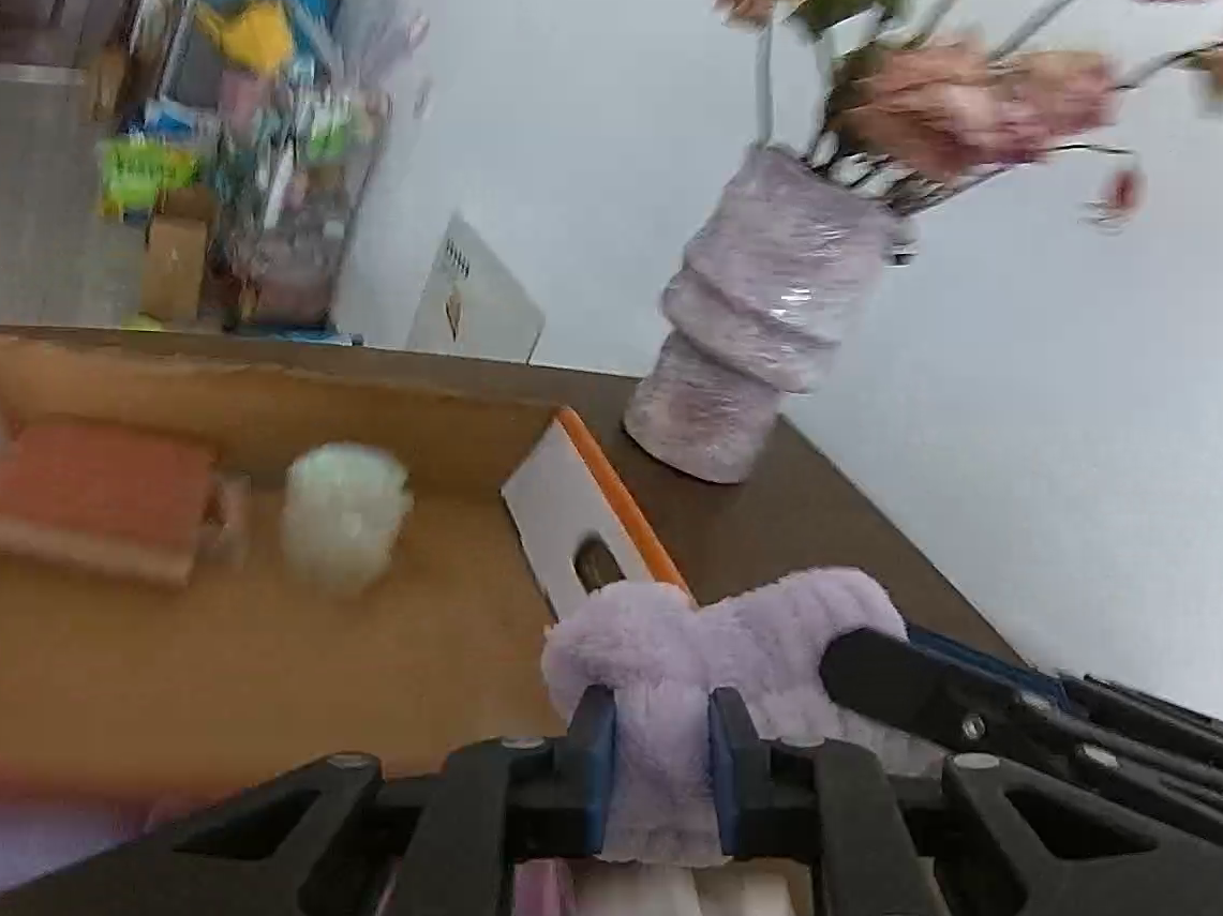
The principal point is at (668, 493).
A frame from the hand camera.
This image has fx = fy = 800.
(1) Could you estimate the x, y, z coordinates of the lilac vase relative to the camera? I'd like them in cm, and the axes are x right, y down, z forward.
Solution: (6.8, -14.6, 51.7)
